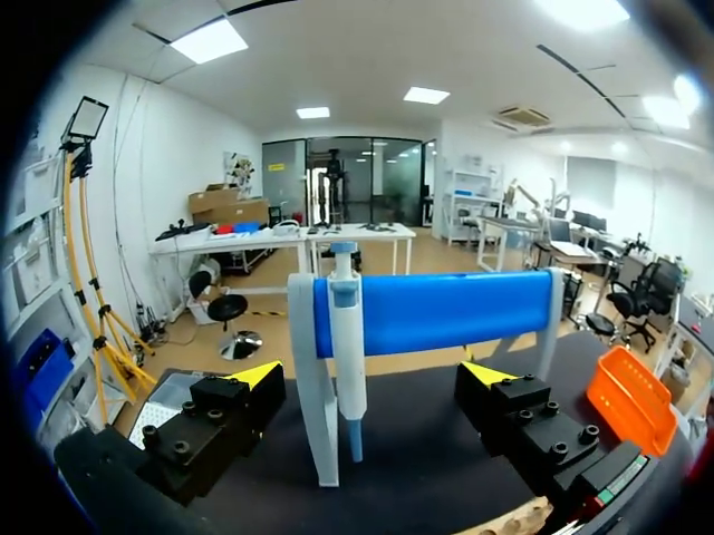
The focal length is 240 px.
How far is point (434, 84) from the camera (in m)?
2.291
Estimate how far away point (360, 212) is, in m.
5.684
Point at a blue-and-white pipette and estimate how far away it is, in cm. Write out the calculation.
Position in the image: (347, 346)
Endpoints: (333, 352), (364, 351)
Apparent size = √((364 - 333)² + (352 - 351)²) = 31 px
Real size ≈ 2.3 cm
Distance from the camera = focal length · real size / apparent size = 240 · 2.3 / 31 = 17.8 cm
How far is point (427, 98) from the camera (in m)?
2.801
